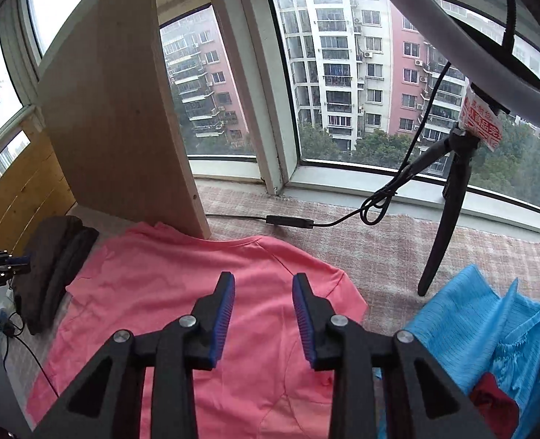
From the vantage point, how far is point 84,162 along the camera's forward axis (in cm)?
35.0

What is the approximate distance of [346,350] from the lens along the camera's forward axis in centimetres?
6.2

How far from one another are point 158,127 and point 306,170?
239 mm

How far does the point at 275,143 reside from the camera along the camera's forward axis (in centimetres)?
31.1

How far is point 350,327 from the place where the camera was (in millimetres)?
73

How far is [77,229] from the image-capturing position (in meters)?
0.352

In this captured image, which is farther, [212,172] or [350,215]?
[212,172]

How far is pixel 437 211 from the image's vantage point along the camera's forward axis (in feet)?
0.923

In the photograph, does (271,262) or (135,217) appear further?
(135,217)

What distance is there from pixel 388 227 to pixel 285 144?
190mm

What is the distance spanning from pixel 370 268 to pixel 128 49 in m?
0.398

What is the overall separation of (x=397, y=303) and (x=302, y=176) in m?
0.239

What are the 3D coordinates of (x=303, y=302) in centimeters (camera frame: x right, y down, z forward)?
(1.5, 3.6, 9.4)

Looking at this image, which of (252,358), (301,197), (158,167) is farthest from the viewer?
(301,197)

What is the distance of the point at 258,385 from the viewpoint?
0.185 m

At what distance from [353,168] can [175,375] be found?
1.204 feet

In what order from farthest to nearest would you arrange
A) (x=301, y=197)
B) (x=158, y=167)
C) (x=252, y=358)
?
(x=301, y=197) > (x=158, y=167) > (x=252, y=358)

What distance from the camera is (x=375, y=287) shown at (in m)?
0.238

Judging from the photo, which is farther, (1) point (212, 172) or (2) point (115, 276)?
(1) point (212, 172)

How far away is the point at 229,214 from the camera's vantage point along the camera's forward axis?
1.174ft

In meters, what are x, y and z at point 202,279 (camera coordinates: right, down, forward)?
(-0.089, 0.080, 0.281)

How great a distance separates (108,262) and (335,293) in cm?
36.8

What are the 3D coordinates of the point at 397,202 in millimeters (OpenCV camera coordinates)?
(196, -25, 306)
